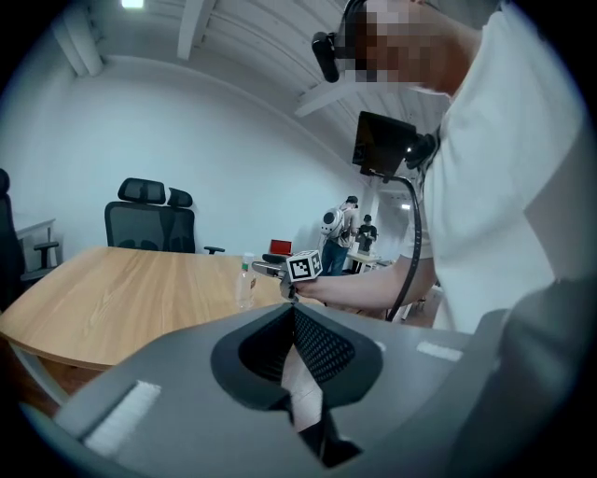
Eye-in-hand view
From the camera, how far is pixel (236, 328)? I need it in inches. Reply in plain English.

The camera is separated from pixel (236, 328) by 2.7 in.

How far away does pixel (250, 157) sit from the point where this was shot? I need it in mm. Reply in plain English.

In this image, the depth of pixel (250, 157) is roughly 1453 mm.

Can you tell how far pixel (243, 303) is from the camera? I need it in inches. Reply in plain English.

Along the camera's viewing axis, pixel (243, 303) is 16.7 in out.

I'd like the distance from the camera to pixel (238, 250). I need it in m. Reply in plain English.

The distance between the lens and pixel (238, 250) is 1.654 m.

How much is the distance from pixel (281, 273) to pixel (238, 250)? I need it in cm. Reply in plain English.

A string stretched from pixel (281, 273) to pixel (238, 250) would measure 143.9 cm.

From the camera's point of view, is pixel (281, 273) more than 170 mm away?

Yes.

